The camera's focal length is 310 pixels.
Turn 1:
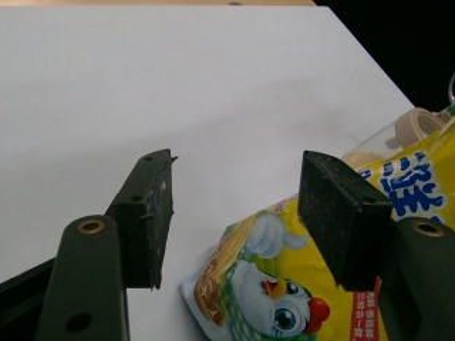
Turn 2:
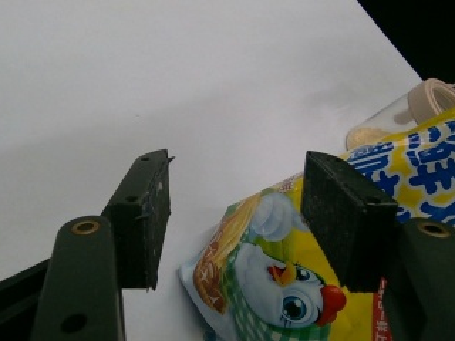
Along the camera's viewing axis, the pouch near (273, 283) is 5.6 inches out.
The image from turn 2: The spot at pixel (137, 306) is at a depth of 6.9 inches.
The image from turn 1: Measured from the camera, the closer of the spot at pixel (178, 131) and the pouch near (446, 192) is the pouch near (446, 192).
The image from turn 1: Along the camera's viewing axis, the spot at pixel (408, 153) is 6.2 inches out.
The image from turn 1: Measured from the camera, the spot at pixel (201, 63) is 13.4 inches away.
